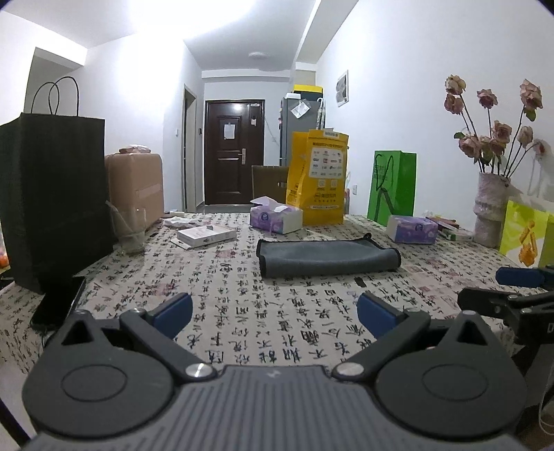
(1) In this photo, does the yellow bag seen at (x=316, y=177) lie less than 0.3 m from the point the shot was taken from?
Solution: nope
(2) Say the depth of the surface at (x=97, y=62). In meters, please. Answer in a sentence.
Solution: The depth of the surface at (x=97, y=62) is 2.287 m.
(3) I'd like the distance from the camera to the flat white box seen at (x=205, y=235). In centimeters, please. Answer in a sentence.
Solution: In camera coordinates, the flat white box seen at (x=205, y=235) has a depth of 63.2 cm.
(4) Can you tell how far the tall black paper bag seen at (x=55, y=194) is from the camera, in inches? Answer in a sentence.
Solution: The tall black paper bag seen at (x=55, y=194) has a depth from the camera of 13.7 in.
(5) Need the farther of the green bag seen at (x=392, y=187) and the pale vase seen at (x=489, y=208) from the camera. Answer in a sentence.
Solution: Depth comparison of the green bag seen at (x=392, y=187) and the pale vase seen at (x=489, y=208): the farther is the green bag.
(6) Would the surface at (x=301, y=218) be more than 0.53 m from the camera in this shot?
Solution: yep
